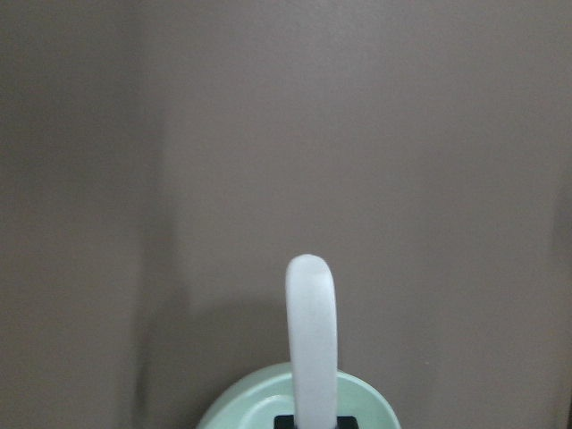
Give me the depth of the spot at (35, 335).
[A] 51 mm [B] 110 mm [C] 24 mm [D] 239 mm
D
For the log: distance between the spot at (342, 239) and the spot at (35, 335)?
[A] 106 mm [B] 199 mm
B
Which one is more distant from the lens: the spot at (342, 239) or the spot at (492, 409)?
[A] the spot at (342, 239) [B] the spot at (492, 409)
B
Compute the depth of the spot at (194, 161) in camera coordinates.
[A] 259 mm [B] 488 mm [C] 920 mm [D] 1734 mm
A
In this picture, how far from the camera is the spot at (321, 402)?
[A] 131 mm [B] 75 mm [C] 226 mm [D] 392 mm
A
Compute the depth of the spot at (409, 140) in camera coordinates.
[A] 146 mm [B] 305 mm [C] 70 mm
B
